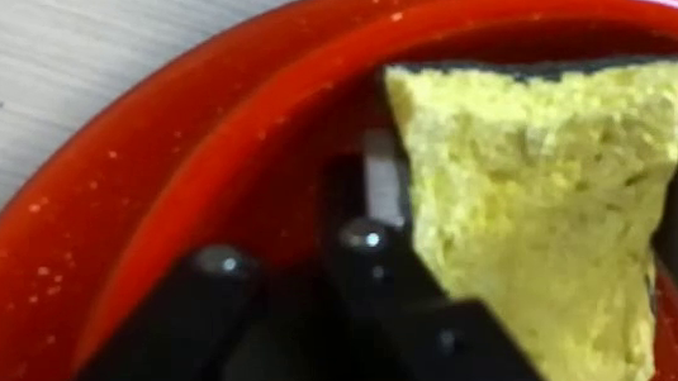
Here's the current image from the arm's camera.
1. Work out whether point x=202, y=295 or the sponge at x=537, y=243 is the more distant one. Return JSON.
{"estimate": "sponge at x=537, y=243"}
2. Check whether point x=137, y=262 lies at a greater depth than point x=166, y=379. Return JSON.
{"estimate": true}
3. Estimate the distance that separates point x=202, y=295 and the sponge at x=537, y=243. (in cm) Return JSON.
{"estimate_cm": 6.2}
